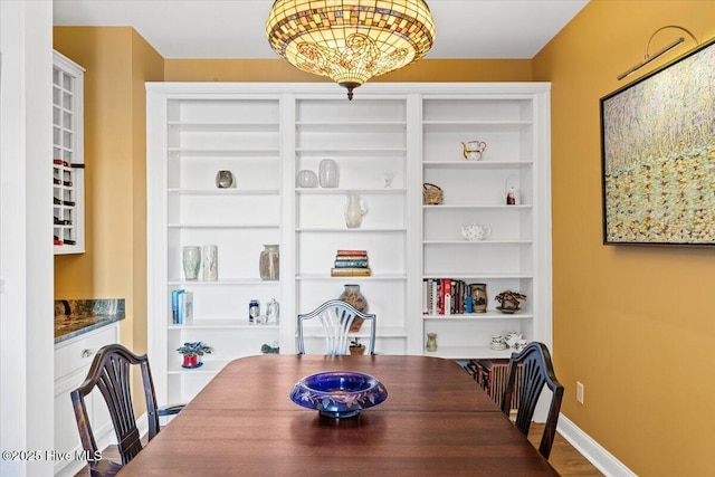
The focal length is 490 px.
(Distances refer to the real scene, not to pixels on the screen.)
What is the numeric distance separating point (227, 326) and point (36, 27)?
2.09 m

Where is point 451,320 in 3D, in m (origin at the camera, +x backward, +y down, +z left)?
(-3.71, 0.62, -0.71)

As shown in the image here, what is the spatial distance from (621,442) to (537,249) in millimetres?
1343

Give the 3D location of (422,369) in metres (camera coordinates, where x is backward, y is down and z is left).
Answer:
(-2.21, 0.59, -0.29)

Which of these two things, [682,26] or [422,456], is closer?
[422,456]

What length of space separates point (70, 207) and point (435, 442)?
262 cm

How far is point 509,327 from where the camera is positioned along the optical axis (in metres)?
3.77

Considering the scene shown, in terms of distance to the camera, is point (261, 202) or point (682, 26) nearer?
point (682, 26)

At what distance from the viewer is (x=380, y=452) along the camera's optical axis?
1.34 meters

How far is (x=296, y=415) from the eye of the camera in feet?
5.35

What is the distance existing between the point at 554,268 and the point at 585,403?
0.90 metres

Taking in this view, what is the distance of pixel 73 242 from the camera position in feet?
9.89

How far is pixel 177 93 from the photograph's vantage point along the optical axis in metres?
3.44

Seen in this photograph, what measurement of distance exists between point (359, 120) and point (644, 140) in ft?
6.66

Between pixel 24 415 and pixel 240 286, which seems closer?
pixel 24 415

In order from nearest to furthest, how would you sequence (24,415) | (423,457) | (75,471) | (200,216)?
1. (423,457)
2. (24,415)
3. (75,471)
4. (200,216)

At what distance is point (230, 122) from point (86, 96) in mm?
922

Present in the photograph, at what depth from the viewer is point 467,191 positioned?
148 inches

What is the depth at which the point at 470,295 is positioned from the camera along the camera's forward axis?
360cm

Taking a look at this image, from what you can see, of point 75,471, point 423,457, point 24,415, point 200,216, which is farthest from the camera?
point 200,216

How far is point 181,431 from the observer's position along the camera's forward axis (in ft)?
4.90

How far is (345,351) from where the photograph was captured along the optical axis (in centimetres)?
282

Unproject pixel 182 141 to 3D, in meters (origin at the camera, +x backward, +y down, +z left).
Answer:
(-3.72, -0.74, 1.32)
